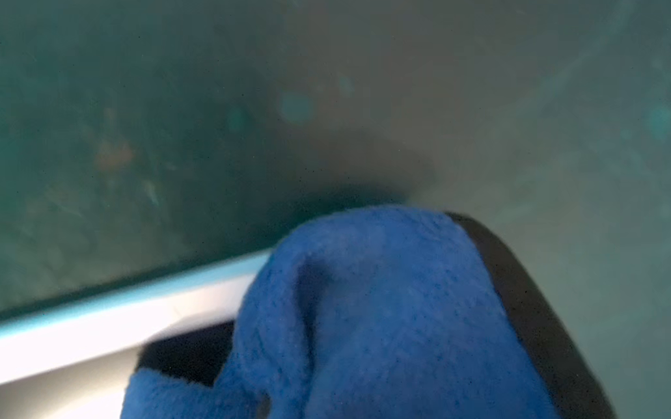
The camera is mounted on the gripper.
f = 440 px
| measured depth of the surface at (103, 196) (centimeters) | 10 |
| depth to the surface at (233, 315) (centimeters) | 11 |
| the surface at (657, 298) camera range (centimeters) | 14 |
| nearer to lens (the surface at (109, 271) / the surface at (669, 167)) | surface at (109, 271) |
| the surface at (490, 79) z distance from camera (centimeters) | 12 |
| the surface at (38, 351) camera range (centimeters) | 11 |
